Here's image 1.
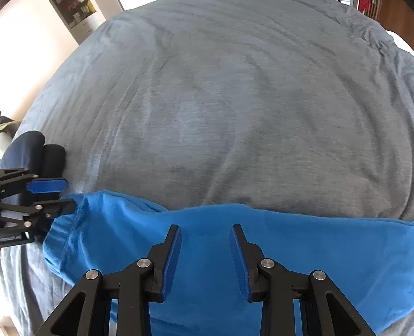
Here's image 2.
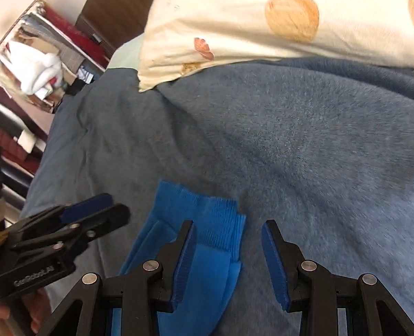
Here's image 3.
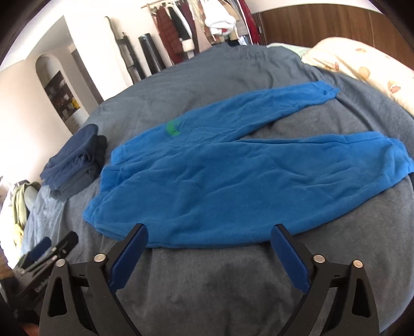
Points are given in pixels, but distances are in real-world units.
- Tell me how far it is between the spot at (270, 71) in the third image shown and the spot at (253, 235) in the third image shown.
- Roughly 59.6 cm in a straight line.
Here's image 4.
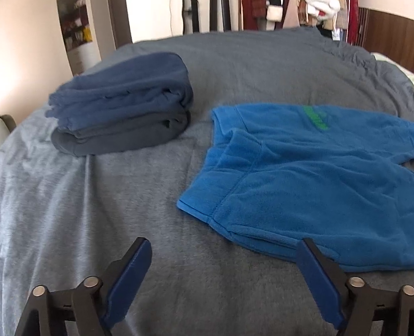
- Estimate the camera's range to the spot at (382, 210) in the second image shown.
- 6.8 cm or so.
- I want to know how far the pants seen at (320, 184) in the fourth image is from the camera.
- Estimated at 18.5 cm.
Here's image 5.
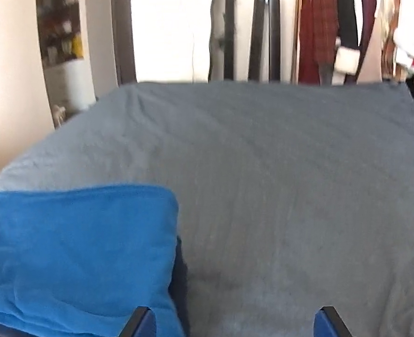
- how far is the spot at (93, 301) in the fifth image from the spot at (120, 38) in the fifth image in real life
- They're about 267.5 cm apart.
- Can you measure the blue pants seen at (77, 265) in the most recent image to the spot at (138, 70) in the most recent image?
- Approximately 185.6 cm.
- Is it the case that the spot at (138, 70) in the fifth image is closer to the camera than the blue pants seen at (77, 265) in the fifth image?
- No
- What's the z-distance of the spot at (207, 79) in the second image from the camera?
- Around 21.5 cm.
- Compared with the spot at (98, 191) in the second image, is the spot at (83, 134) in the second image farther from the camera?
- Yes
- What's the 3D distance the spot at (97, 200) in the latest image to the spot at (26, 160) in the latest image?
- Roughly 62.3 cm.
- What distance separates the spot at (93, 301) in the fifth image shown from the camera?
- It's roughly 19.7 cm from the lens.
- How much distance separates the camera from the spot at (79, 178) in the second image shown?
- It's 40.5 cm away.
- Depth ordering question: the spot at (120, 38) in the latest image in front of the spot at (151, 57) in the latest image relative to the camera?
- No
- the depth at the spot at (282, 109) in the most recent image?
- 95.2 cm, roughly.
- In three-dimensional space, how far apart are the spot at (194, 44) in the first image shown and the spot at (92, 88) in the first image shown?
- I get 24.6 cm.
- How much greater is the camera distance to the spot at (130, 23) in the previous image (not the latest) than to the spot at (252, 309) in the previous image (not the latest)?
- I'd say 140.1 cm.
